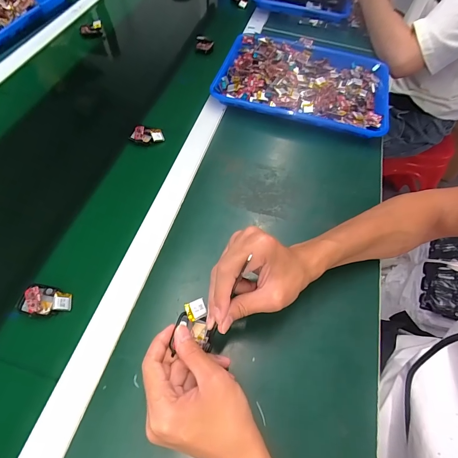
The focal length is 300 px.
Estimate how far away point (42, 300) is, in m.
0.356
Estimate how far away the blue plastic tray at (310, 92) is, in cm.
60.9
